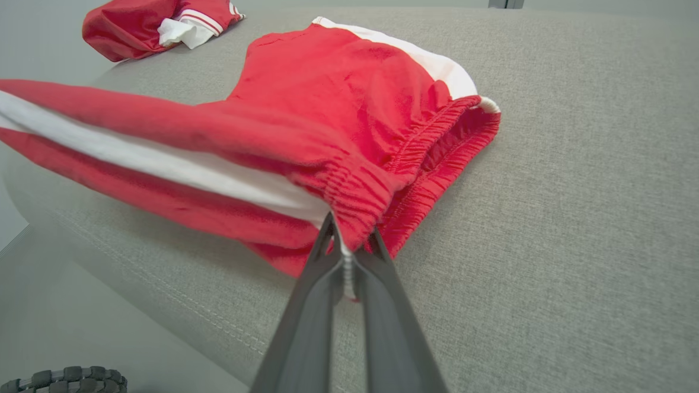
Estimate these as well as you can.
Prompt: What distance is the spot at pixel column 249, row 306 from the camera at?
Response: 20.1 cm.

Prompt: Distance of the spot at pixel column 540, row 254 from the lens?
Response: Somewhere near 17.4 cm.

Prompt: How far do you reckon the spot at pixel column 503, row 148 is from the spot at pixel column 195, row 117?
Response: Best guess: 20.4 cm.

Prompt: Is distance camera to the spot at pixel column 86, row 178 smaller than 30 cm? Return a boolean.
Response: True

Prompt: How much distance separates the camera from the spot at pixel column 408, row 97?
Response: 22.7 cm or so.

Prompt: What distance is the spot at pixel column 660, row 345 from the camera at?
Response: 14.2 cm or so.

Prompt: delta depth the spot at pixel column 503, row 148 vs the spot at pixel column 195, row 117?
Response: My estimate is 10.2 cm.

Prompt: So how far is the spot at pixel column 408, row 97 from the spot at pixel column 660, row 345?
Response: Best guess: 20.4 cm.

